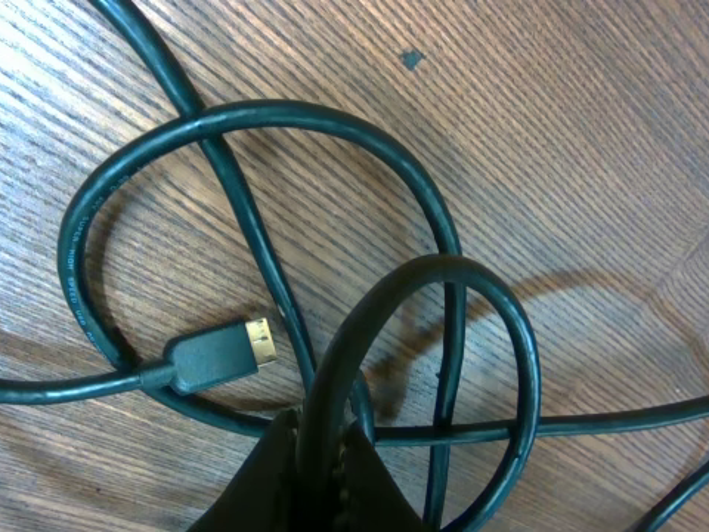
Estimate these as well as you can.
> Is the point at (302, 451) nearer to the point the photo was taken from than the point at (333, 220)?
yes
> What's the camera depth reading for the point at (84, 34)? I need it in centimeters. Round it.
10
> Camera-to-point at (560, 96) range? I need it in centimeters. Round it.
14
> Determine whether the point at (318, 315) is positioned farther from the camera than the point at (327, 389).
yes
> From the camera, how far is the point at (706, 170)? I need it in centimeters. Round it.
16
